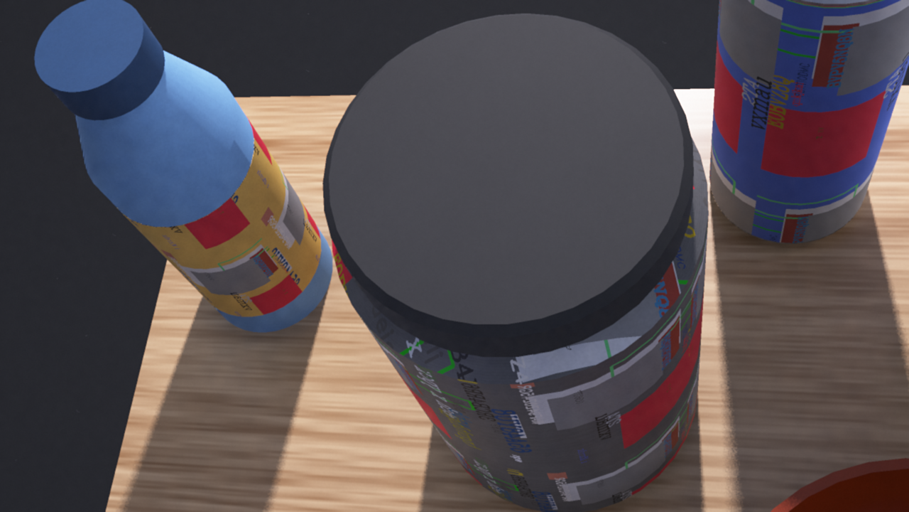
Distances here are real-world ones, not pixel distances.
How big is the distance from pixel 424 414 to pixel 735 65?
0.507ft

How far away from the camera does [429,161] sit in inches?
8.94

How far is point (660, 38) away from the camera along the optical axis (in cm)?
133.6

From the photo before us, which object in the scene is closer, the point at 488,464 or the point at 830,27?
the point at 830,27

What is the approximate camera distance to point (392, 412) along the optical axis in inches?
14.28

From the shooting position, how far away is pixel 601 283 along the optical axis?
0.207 meters

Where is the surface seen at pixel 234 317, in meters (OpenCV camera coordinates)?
(-0.078, 0.022, 0.376)

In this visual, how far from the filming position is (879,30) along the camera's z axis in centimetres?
25.8

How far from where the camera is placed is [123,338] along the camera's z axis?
4.226 ft

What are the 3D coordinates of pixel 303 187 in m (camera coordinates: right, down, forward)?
(-0.059, -0.027, 0.410)

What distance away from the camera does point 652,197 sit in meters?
0.213

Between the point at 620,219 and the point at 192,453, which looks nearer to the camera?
the point at 620,219

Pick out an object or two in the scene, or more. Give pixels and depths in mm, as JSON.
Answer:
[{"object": "jar", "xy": [529, 252], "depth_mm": 213}]

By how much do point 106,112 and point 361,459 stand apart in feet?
0.483

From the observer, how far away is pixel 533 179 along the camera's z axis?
22.0 centimetres

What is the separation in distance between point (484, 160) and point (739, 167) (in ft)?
0.444

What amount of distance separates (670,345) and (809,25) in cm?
8.6

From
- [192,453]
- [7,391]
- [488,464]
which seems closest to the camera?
[488,464]
